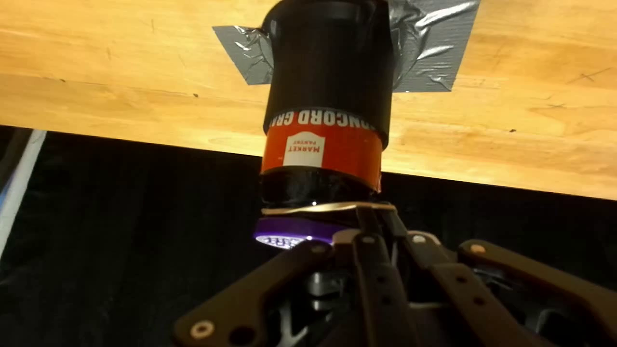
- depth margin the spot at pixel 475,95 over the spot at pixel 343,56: 3.1 inches
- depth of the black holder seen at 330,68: 7.8 inches
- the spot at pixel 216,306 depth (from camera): 3.6 inches
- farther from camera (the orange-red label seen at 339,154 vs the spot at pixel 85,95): the spot at pixel 85,95
